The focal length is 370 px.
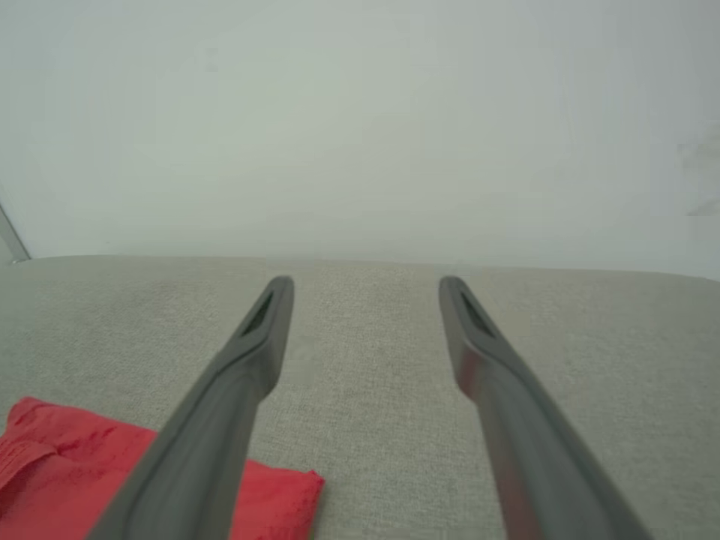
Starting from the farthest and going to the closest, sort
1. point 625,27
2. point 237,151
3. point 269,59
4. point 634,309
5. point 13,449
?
point 237,151 > point 269,59 > point 625,27 > point 634,309 > point 13,449

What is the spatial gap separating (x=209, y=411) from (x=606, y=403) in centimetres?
28.7

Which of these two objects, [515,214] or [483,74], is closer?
[483,74]

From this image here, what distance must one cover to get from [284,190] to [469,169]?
313 millimetres

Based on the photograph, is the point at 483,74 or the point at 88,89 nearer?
the point at 483,74

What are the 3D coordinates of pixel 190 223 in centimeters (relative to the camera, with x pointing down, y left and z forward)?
(-9.2, 33.9, 73.1)

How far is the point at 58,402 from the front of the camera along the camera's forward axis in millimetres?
294

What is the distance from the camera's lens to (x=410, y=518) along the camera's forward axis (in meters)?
0.204

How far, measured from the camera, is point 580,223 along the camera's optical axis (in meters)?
0.571

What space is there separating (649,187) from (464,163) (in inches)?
10.55

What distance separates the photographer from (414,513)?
207 mm

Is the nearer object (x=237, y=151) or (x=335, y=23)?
(x=335, y=23)

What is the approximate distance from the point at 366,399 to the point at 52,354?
12.29 inches

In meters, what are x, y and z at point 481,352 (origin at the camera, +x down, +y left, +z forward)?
(0.018, -0.027, 0.080)

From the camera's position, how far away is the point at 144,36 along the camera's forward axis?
57.7 centimetres

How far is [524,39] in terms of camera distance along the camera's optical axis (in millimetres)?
473

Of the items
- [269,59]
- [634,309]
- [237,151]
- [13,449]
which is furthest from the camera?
[237,151]

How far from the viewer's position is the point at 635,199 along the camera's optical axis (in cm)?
53.7

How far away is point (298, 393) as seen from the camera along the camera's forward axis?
0.286m

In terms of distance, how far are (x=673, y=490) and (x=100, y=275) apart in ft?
2.090

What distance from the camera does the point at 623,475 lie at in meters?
0.215

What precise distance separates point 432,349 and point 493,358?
0.247 m

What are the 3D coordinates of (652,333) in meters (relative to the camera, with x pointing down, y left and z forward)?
(0.057, -0.262, 0.322)
